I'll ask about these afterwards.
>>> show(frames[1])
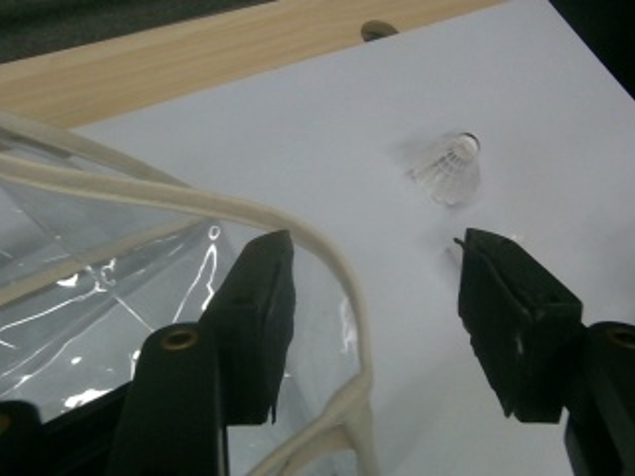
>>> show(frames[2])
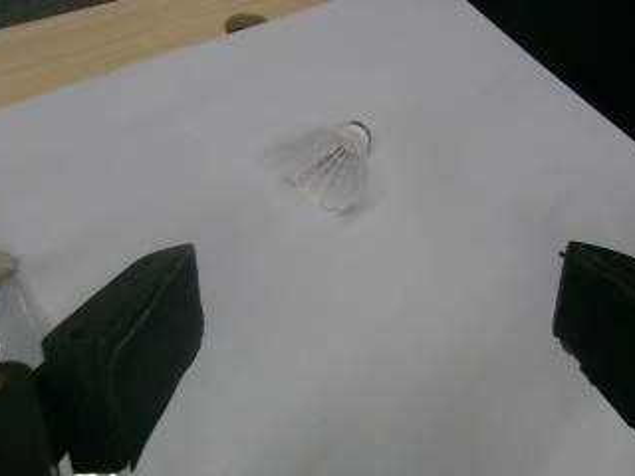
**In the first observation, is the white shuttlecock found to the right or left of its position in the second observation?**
right

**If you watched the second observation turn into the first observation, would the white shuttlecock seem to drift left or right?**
right

